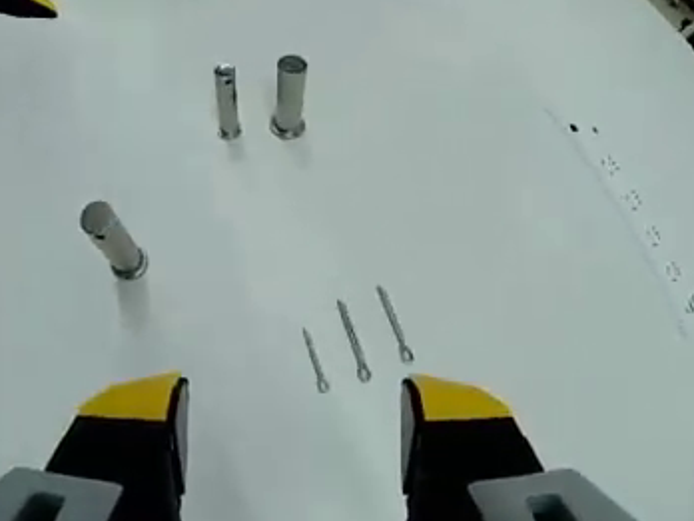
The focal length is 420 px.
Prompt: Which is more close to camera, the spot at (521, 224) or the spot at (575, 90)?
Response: Pretty sure it's the spot at (521, 224).

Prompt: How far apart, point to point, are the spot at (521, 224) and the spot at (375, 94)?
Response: Straight line: 15.9 cm.

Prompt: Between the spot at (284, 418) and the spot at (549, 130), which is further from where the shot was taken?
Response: The spot at (549, 130).

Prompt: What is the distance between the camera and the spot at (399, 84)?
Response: It's roughly 34.4 cm from the lens.

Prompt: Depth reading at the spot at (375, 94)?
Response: Approximately 33.5 cm.

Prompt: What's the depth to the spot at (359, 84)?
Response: Somewhere near 33.6 cm.

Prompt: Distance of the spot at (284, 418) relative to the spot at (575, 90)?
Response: My estimate is 42.8 cm.

